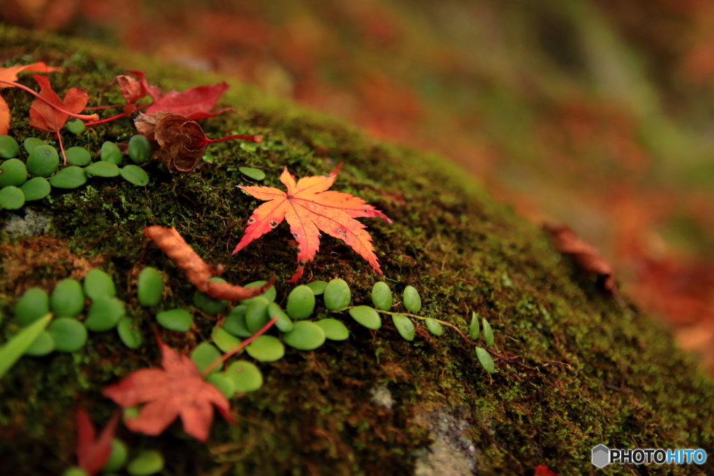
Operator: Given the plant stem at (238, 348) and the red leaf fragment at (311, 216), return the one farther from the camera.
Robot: the red leaf fragment
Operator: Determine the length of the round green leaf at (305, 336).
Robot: roughly 0.011 metres
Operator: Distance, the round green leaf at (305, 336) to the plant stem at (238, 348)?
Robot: roughly 0.018 metres
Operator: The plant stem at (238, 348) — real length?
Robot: roughly 0.023 metres
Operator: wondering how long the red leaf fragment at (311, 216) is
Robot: roughly 0.050 metres
